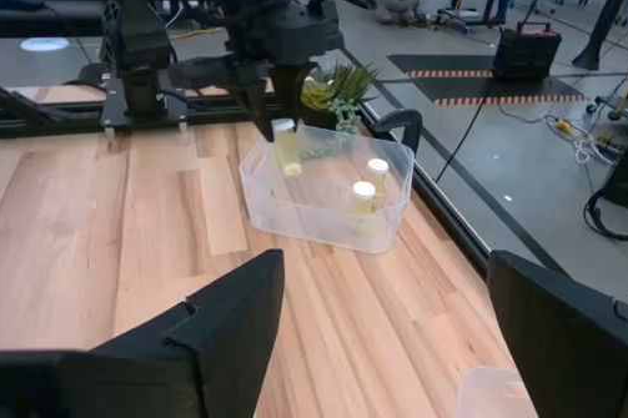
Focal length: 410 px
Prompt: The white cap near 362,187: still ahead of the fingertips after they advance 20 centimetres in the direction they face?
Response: yes

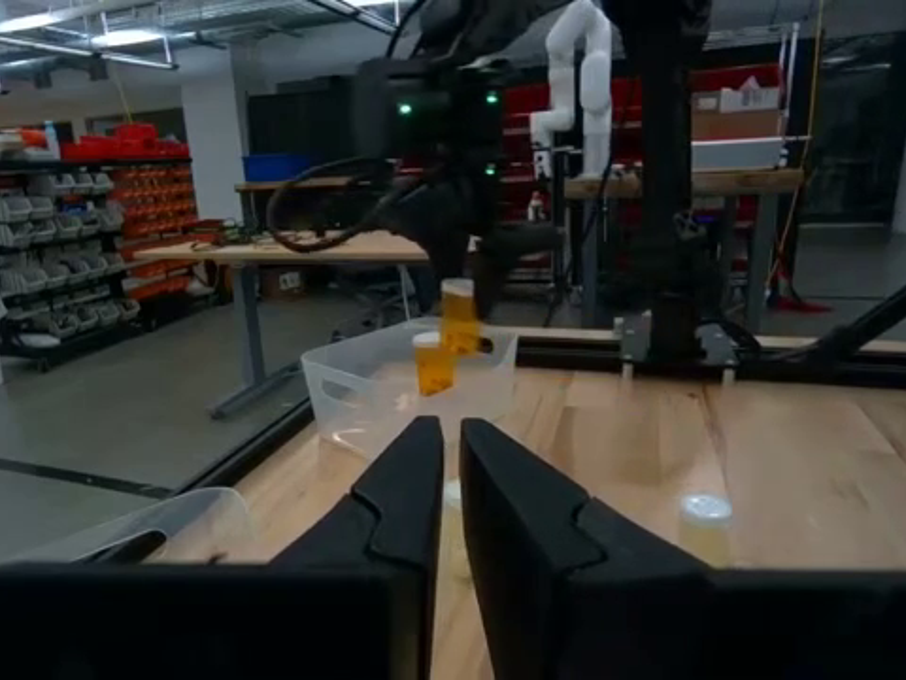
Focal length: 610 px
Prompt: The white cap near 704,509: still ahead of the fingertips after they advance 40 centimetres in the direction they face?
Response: no

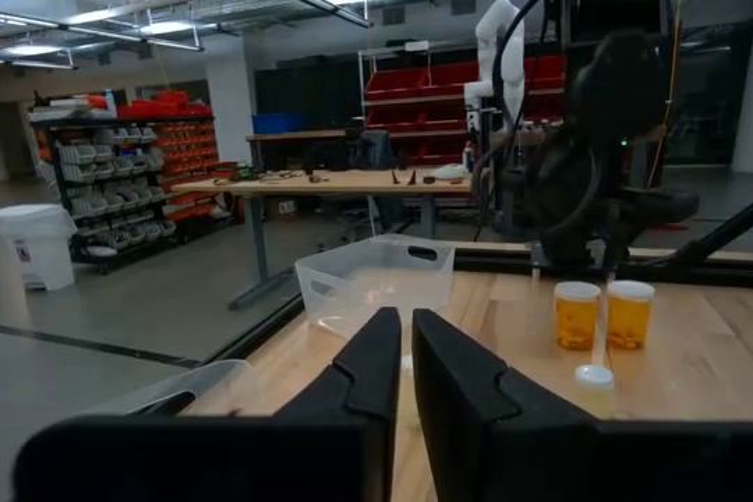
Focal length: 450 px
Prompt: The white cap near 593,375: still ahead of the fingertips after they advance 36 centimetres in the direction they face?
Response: no

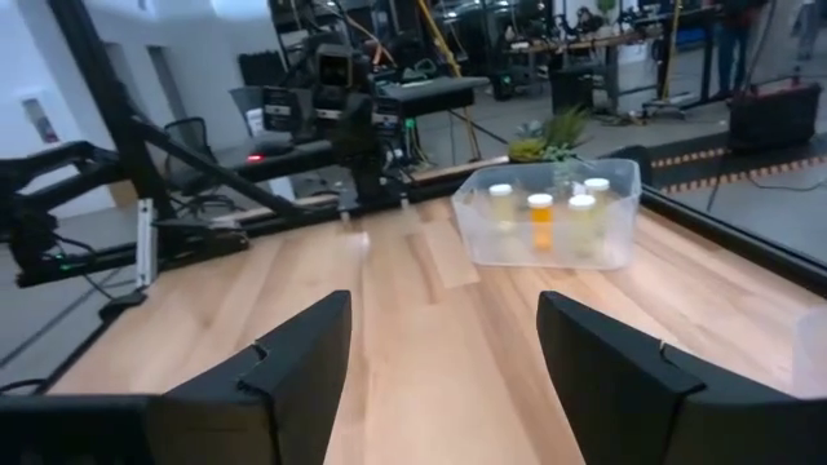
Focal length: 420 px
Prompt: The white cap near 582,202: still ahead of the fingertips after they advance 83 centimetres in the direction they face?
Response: no

